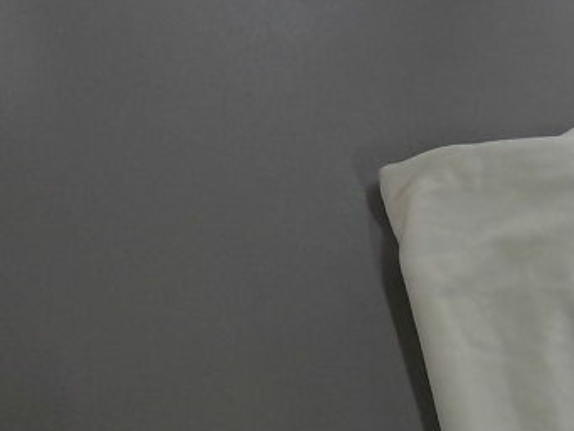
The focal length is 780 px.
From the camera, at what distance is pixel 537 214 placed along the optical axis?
336 mm

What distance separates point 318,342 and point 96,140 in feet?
0.378

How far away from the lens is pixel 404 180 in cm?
33.0

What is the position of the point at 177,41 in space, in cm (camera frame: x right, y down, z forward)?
(-4.6, -7.3, 33.5)

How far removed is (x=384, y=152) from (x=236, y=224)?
76mm

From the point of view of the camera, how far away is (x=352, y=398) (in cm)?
29.3

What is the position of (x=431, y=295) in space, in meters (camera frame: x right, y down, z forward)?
(0.059, 0.032, 0.313)

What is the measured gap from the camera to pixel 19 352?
27.1 centimetres

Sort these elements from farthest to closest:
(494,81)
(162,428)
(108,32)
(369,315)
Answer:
(494,81)
(108,32)
(369,315)
(162,428)

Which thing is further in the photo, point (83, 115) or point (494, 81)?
point (494, 81)

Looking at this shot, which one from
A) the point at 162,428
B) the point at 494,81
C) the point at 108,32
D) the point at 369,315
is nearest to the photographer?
the point at 162,428

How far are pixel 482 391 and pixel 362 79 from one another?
0.146 metres

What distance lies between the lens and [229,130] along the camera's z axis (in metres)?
0.324

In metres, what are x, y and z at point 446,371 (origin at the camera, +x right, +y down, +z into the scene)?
(0.062, 0.061, 0.301)

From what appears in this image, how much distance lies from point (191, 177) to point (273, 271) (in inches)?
1.95

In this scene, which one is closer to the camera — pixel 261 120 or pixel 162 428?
pixel 162 428

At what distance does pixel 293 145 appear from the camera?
32.9cm

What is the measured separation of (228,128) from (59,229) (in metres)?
0.078

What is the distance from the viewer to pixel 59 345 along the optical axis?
27.5 cm

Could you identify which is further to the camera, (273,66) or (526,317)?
(273,66)

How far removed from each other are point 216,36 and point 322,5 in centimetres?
5.4

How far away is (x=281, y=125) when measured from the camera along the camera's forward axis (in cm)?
33.1

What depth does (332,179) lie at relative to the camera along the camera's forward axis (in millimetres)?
327
